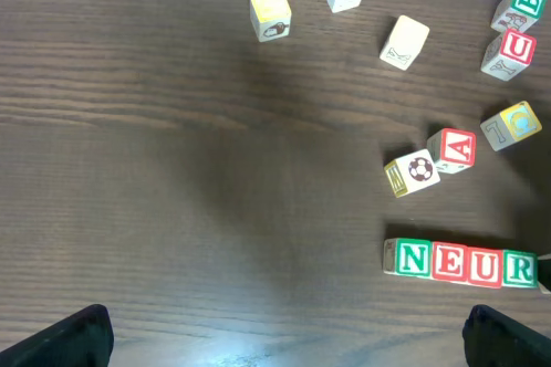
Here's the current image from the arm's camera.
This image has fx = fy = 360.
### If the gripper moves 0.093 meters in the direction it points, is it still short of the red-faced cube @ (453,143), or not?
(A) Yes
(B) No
(A)

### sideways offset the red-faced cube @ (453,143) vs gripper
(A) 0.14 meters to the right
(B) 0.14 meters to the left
(A)

